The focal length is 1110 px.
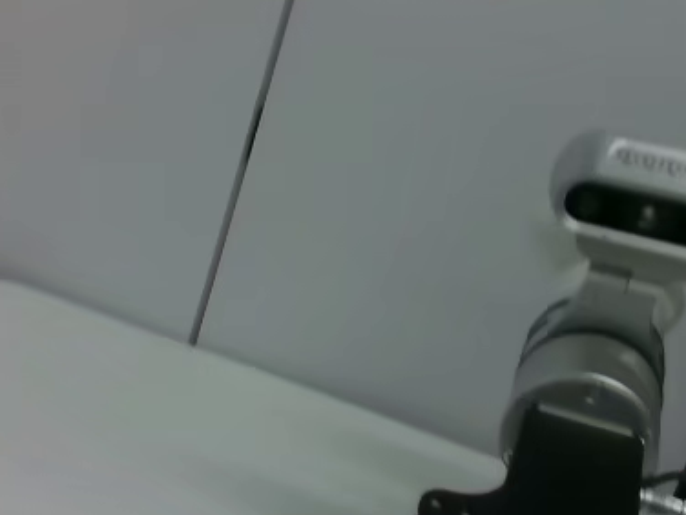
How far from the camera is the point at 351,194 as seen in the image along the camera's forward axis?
85.9 centimetres

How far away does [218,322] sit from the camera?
2.930ft

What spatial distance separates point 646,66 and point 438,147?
151mm

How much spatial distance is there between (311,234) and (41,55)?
0.857ft

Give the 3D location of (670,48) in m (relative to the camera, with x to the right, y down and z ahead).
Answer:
(0.224, -0.144, 0.808)

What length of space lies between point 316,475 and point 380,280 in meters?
0.21

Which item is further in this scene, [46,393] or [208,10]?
[208,10]

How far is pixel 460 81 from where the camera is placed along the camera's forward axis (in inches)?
32.77

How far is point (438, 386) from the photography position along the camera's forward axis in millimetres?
869

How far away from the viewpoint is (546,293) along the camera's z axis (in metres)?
0.85

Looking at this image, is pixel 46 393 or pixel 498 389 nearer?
pixel 46 393

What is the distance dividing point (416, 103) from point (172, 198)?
0.677ft

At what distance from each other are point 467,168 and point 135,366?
0.29m

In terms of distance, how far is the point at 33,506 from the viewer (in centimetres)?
54.4

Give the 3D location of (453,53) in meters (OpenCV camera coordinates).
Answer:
(0.079, -0.148, 0.830)

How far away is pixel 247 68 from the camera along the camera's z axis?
0.86m

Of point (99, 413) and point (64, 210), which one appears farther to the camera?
point (64, 210)

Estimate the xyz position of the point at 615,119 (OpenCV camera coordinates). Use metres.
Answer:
(0.192, -0.097, 0.820)

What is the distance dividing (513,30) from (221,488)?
0.40m

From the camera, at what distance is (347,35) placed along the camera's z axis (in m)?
0.84

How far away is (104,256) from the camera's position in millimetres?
903
